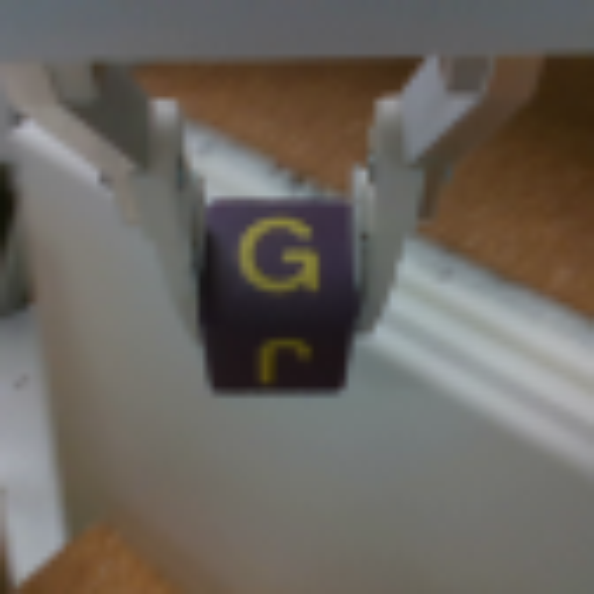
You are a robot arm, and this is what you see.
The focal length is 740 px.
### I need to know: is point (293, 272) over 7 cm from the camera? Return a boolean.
True

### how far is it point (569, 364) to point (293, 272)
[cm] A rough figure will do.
In the real scene, point (569, 364) and point (293, 272) are separated by 9 cm, point to point.

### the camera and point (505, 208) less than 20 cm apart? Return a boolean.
False

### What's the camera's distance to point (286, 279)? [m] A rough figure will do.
Point (286, 279) lies at roughly 0.18 m from the camera.

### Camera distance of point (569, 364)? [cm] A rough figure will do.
Along the camera's viewing axis, point (569, 364) is 22 cm out.

